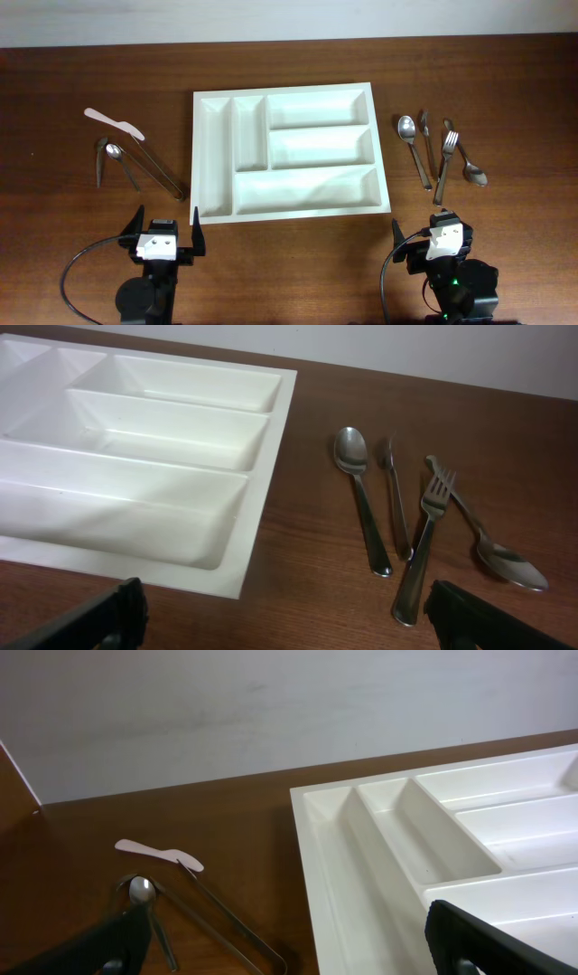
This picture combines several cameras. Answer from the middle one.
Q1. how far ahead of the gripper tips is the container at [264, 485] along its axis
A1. 15.4 centimeters

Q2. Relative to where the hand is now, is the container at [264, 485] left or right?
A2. left

